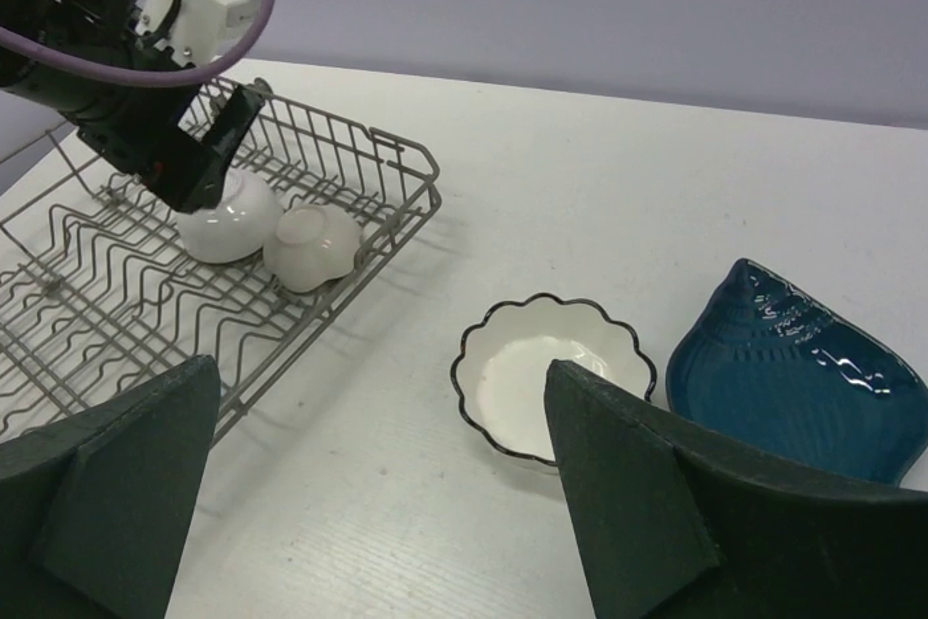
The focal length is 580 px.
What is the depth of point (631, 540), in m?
0.096
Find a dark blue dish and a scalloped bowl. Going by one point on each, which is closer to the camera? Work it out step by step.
Dark blue dish: pixel (784, 379), depth: about 40.9 cm
Scalloped bowl: pixel (542, 330), depth: about 46.4 cm
Depths: 40.9 < 46.4
Closer to the camera: dark blue dish
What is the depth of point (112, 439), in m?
0.091
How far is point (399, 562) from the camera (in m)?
0.389
